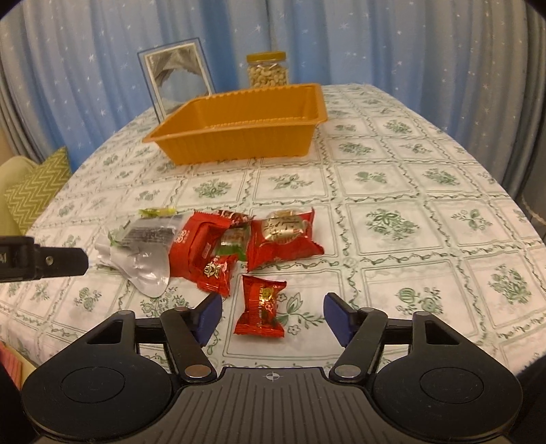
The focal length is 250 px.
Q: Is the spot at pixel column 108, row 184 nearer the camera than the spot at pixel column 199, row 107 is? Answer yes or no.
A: Yes
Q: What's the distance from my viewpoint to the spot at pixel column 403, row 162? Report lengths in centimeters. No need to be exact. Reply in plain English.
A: The picture puts the spot at pixel column 403, row 162 at a depth of 31 cm.
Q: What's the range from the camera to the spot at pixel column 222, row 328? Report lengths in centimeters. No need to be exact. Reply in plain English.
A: From the look of it, the spot at pixel column 222, row 328 is 17 cm from the camera.
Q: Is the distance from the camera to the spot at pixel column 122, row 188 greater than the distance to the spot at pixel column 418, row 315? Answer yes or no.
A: Yes
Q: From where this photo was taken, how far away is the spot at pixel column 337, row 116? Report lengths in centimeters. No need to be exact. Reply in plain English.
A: The spot at pixel column 337, row 116 is at a depth of 45 cm.
